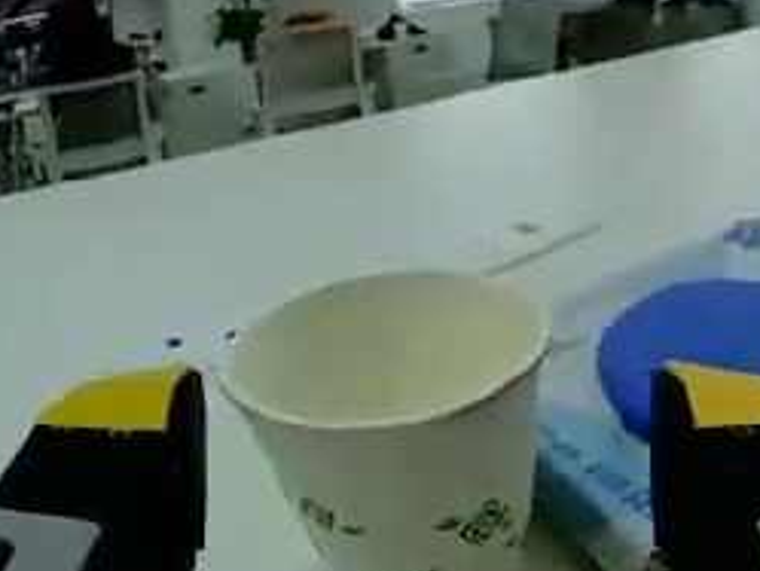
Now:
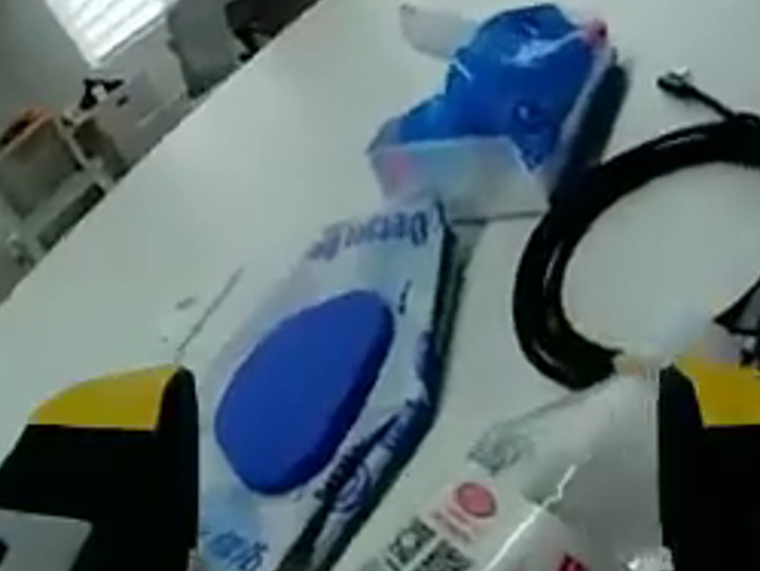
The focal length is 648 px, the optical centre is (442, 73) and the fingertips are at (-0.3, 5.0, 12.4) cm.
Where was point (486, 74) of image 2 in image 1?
out of view
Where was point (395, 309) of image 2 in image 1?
out of view
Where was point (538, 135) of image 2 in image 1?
out of view
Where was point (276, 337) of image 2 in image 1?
[682, 292]
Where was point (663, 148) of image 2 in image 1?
out of view
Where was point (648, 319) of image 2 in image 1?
out of view
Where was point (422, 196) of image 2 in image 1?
out of view
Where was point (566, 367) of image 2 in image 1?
out of view
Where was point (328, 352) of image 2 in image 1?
[749, 327]
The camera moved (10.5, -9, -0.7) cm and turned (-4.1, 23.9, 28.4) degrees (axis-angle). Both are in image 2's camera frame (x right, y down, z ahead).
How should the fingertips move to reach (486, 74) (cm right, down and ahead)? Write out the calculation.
Same point in image 1: out of view, so can't triangulate
Depth by eye ≈ 32.4 cm
Right of the camera = (x − centre x) × depth ÷ focal length = (486 − 442) × 32.4 ÷ 648 = 2.2 cm
Down from the camera = (y − centre y) × depth ÷ focal length = (74 − 73) × 32.4 ÷ 648 = 0.0 cm
From the fingertips = (right, down, depth) − fingertips = (2.2, 0.0, 32.4) − (-0.3, 5.0, 12.4) = (2.5, -5.0, 20.0) cm
Between the fingers? no
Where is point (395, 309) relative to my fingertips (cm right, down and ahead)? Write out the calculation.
Same point in image 1: out of view, so can't triangulate
Depth by eye ≈ 28.5 cm
Right of the camera ≈ -2.2 cm
Down from the camera ≈ 10.9 cm
From the fingertips = (right, down, depth) − fingertips = (-2.2, 10.9, 28.5) − (-0.3, 5.0, 12.4) = (-1.9, 5.9, 16.1) cm
Between the fingers? no
